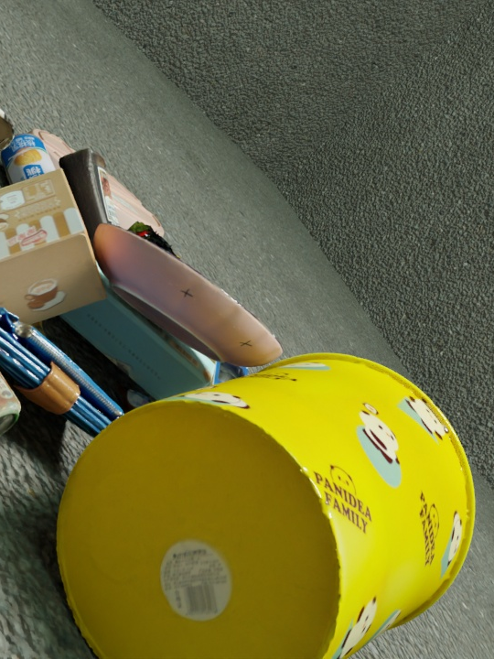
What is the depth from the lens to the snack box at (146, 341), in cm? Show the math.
Edges: (60, 315), (216, 380)
Actual size across the view ≈ 16.3 cm
Size in pixels = sqrt((216 - 60)^2 + (380 - 315)^2) = 169 px
Focal length ≈ 840 px
Distance from the camera = focal length * actual size / size in pixels = 840 * 16.3 / 169 = 81.0 cm
